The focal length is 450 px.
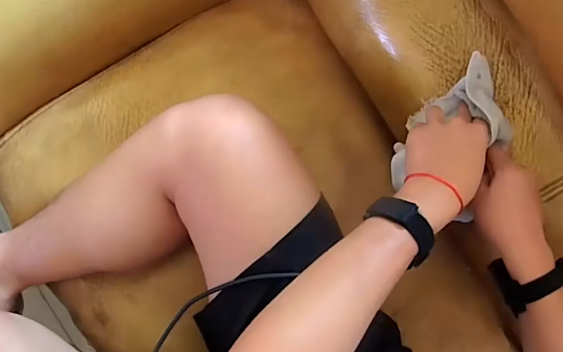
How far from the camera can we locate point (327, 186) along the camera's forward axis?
632 mm

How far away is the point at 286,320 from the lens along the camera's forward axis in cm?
32.6

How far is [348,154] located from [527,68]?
27.2cm

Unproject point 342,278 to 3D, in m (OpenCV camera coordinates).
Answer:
(0.048, 0.080, 0.344)

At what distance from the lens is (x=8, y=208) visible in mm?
581

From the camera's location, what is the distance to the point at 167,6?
58.8cm

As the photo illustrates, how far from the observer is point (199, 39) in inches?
24.78

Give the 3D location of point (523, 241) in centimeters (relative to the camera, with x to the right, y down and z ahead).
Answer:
(23.4, 6.1, 38.7)

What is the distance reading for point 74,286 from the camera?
23.27 inches

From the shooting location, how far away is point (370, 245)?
14.02 inches

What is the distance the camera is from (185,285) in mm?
563

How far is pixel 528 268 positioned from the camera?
38.1 cm

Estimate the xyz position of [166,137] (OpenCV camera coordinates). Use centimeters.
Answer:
(-11.6, -4.0, 44.5)

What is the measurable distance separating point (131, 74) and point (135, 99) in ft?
0.124
